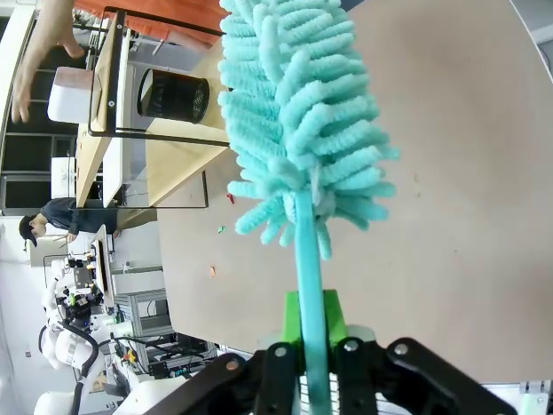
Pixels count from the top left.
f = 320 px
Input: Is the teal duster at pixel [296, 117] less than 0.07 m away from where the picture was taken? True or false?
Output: false
